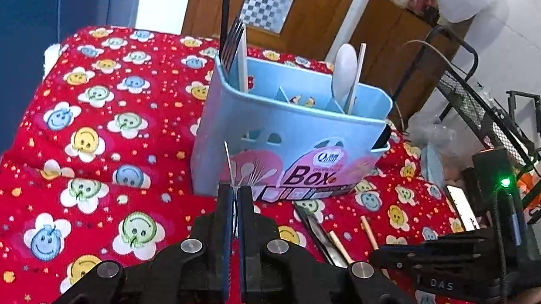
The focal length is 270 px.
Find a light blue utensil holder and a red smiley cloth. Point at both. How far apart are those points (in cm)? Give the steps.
Light blue utensil holder: pixel (292, 151), depth ≈ 20.5 cm
Red smiley cloth: pixel (91, 183), depth ≈ 19.6 cm
Offset across the image ≈ 16.6 cm
Depth offset = 20.5 - 19.6 = 0.9 cm
Distance = sqrt(offset across the image^2 + depth offset^2) = sqrt(16.6^2 + 0.9^2) = 16.6 cm
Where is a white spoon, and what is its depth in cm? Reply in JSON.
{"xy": [346, 59], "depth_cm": 23.3}
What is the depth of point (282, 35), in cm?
147.1
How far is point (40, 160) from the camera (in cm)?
19.9
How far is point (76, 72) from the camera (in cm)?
29.0
